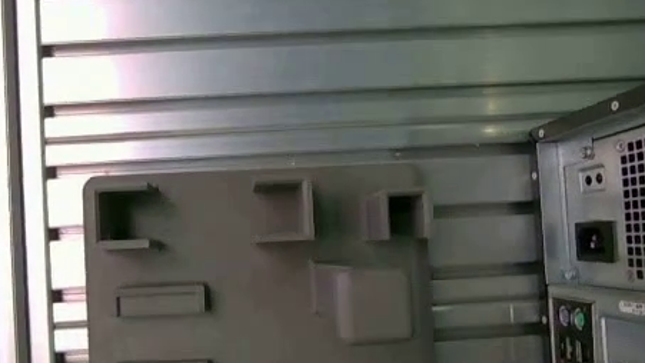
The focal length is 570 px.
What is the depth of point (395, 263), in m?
0.362
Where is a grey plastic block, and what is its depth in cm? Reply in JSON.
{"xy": [185, 297], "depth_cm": 34.7}
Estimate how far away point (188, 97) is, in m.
0.369
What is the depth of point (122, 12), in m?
0.370
